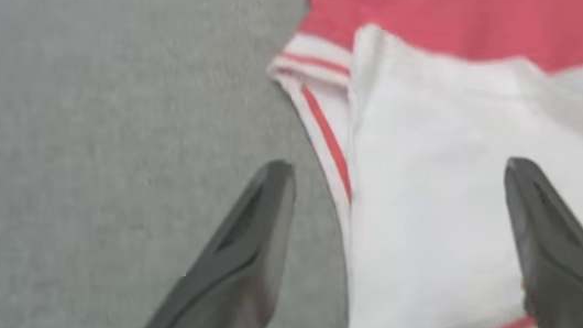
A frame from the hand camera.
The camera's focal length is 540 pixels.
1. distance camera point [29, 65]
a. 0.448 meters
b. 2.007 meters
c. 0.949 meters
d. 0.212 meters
d. 0.212 meters
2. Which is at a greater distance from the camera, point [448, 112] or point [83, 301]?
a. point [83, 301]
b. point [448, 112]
b. point [448, 112]
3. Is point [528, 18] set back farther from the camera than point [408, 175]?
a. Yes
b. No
a. Yes
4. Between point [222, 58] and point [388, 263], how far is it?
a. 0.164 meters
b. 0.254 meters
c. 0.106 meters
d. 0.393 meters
c. 0.106 meters
